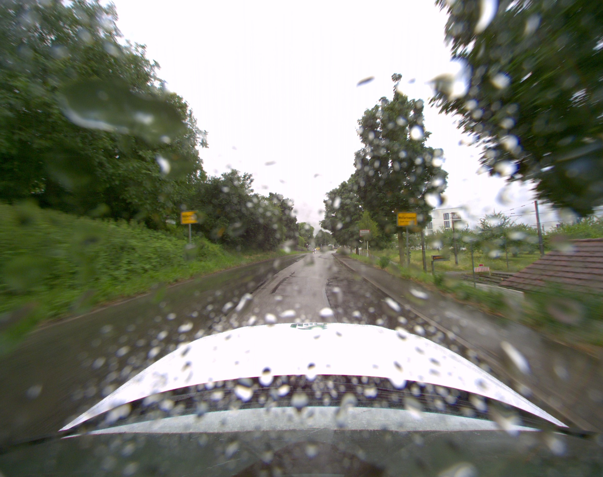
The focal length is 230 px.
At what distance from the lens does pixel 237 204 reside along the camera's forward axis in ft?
59.5

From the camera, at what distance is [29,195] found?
12.2 m

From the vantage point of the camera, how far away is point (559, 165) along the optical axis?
13.1 feet

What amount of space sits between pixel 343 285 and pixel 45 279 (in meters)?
7.44

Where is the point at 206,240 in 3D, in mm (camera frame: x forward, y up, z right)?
(14813, -237, -6497)

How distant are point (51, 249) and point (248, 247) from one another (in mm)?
16183

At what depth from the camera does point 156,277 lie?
7.59 m

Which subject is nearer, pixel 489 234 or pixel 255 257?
pixel 255 257

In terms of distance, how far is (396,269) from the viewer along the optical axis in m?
9.49

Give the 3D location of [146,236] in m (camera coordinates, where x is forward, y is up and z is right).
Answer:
(9.51, 0.01, -6.71)

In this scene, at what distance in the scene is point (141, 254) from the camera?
8139mm

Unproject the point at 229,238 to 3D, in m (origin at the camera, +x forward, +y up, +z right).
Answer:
(19.00, -0.13, -6.46)

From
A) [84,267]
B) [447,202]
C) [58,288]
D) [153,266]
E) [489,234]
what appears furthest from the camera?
[489,234]

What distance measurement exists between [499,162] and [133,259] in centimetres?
1014

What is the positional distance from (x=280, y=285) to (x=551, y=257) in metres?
11.0

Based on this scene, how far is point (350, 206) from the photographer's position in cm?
2919

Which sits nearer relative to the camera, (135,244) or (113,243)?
(113,243)

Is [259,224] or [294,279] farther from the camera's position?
[259,224]

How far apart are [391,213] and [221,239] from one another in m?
11.7

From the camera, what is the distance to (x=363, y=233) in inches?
814

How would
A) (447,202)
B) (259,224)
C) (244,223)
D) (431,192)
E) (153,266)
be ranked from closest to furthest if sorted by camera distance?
1. (153,266)
2. (447,202)
3. (431,192)
4. (244,223)
5. (259,224)

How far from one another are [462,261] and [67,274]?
4395 centimetres

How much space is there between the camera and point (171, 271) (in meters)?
8.60
